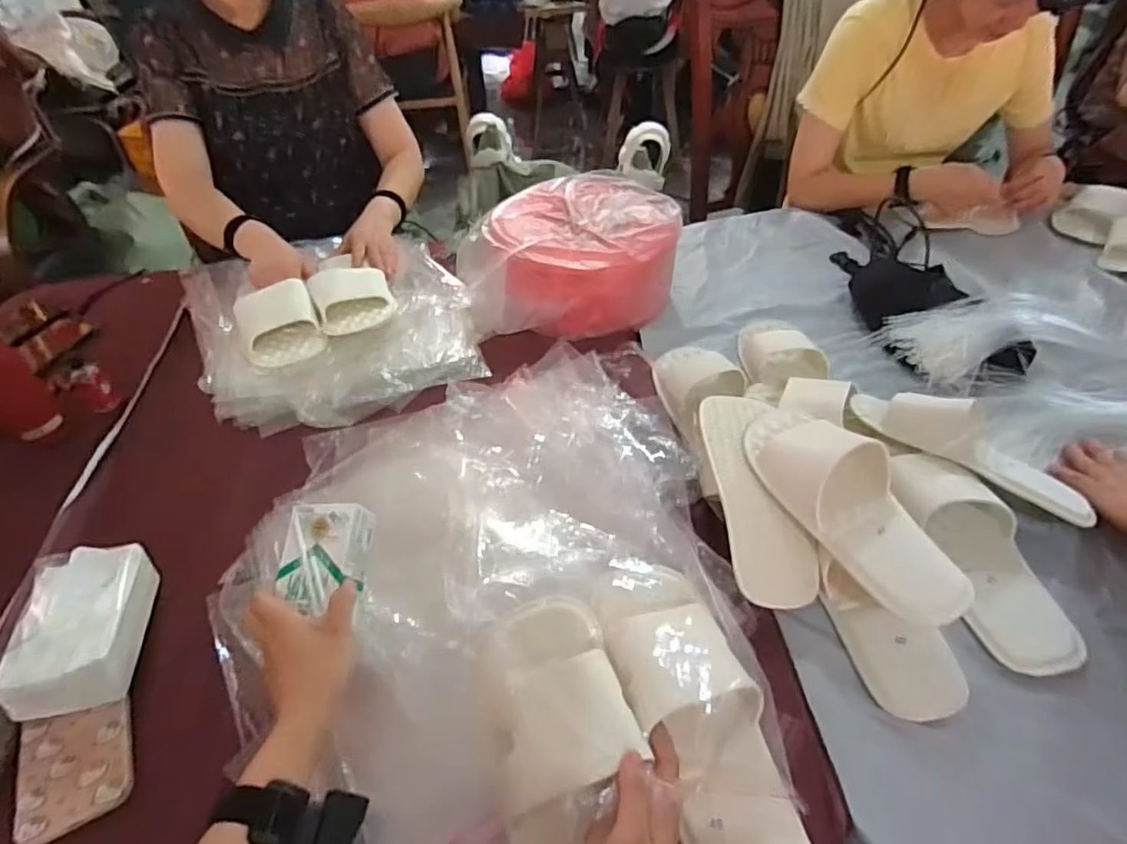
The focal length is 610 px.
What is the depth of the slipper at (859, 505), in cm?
58.9
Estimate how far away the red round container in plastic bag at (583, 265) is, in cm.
93.2
